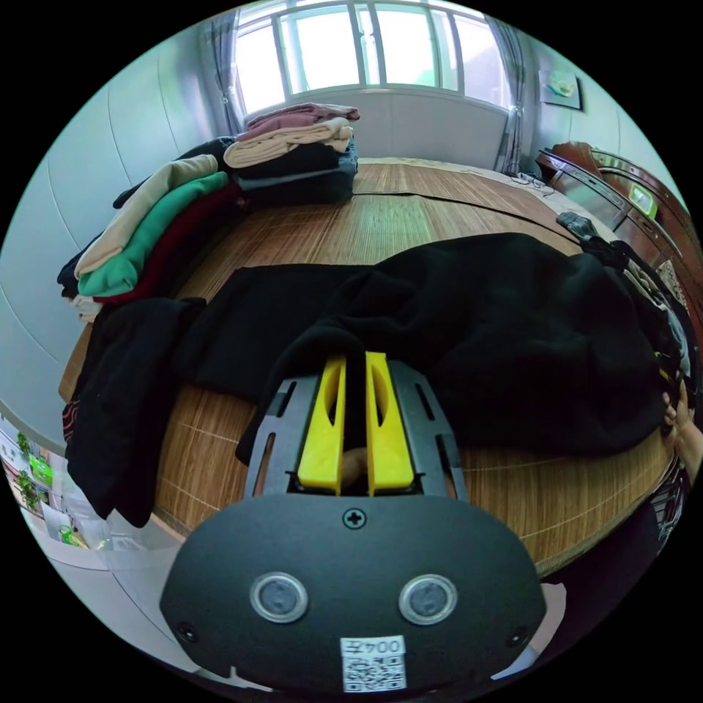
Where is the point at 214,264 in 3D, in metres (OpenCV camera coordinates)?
(-0.284, -0.187, 0.330)

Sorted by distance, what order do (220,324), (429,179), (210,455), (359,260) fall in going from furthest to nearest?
1. (429,179)
2. (359,260)
3. (220,324)
4. (210,455)

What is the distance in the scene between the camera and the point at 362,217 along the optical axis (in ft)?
1.205

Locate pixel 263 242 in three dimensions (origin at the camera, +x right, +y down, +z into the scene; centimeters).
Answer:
(-18.4, -23.0, 34.6)

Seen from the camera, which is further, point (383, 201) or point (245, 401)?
point (383, 201)

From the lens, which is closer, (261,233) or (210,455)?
(210,455)

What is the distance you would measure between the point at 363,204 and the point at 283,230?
199 millimetres

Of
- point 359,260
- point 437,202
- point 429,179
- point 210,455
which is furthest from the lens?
point 429,179

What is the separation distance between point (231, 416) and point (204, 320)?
0.117m

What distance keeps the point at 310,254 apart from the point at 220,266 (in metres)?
0.188

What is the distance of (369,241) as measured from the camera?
0.311 m

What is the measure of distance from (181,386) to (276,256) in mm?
247

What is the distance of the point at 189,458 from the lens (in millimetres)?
143

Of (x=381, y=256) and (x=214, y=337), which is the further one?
(x=381, y=256)

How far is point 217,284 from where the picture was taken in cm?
28.7

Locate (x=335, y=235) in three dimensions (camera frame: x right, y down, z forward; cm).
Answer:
(-3.7, -22.0, 33.0)

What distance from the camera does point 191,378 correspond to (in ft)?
0.555

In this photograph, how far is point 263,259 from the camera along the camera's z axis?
0.308 meters

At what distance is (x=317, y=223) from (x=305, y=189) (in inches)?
6.04

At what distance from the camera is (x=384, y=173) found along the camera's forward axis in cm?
60.2

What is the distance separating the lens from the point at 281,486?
5.6 cm

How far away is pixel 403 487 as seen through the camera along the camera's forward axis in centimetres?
6.0

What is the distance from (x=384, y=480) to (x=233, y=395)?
0.534 feet
